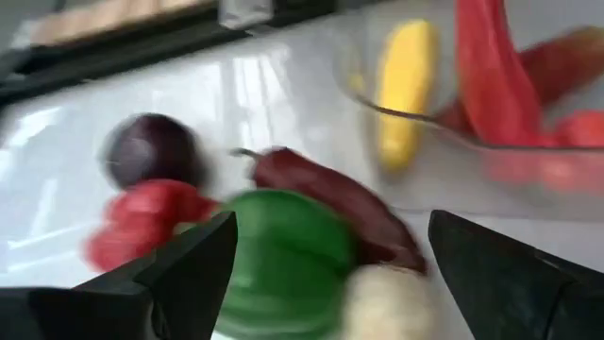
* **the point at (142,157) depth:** 195mm.
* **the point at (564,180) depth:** 183mm.
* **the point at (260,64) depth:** 290mm.
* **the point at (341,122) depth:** 240mm.
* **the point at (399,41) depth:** 231mm.
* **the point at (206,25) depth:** 316mm.
